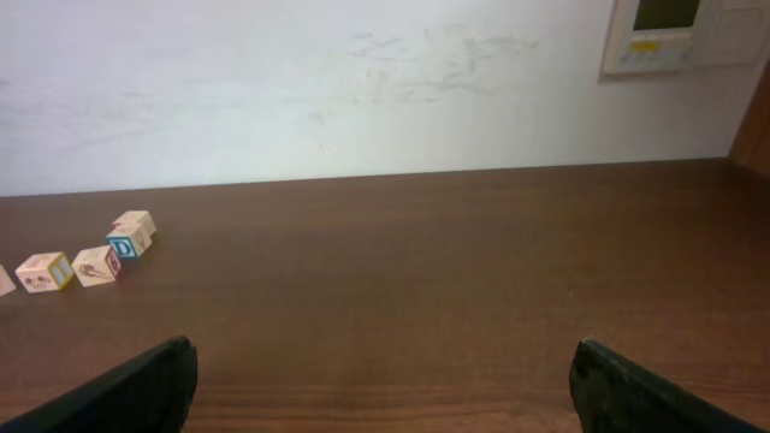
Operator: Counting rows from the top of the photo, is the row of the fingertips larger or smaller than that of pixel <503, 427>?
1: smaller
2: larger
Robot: 1: smaller
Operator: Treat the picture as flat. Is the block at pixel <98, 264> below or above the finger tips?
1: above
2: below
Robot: 1: above
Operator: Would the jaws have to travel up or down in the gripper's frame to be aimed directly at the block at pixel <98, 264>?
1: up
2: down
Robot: 2: down
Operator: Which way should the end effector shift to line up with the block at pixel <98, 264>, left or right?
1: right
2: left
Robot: 2: left
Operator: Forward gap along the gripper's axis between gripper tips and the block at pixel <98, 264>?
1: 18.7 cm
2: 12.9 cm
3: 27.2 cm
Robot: 3: 27.2 cm
